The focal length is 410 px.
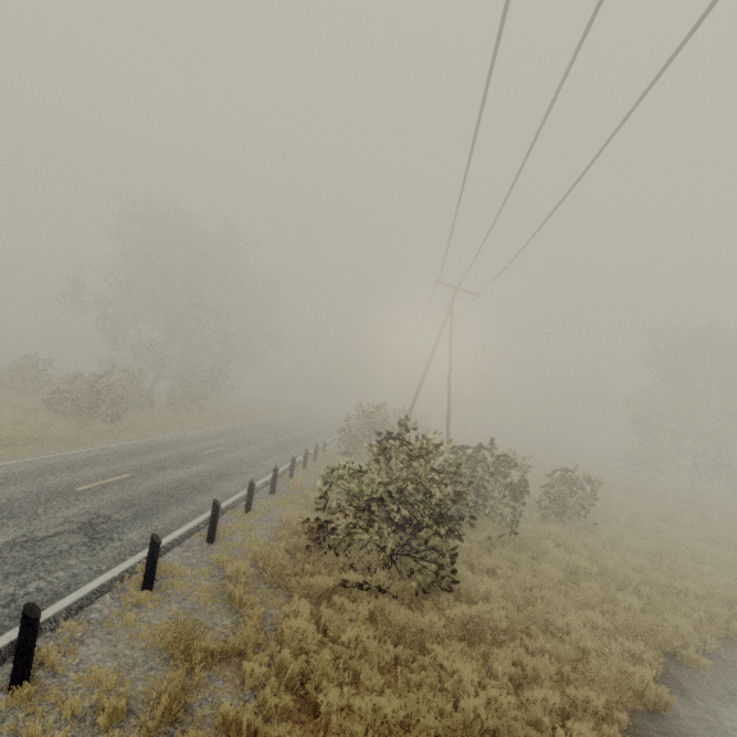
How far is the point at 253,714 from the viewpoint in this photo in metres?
4.73

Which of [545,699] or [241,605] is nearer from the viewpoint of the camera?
[545,699]

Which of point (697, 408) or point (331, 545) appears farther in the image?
point (697, 408)

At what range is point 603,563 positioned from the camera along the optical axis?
41.4 feet

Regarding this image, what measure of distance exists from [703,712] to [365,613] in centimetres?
604

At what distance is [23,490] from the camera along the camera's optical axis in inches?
409

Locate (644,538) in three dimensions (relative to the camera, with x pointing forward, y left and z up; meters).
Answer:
(16.77, -11.12, -6.97)

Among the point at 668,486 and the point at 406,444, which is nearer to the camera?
the point at 406,444

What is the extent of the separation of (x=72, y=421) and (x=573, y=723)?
80.0ft

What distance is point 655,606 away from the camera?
10141mm

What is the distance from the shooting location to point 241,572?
7.72 meters

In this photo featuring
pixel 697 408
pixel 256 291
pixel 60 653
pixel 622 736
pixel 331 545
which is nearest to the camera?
pixel 60 653

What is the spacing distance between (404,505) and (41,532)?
25.7 ft

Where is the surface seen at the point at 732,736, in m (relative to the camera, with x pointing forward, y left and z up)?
(6.67, -5.89, -5.99)

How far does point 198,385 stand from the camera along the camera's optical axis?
3422cm

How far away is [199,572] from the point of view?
325 inches

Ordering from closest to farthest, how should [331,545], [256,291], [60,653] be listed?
[60,653] → [331,545] → [256,291]
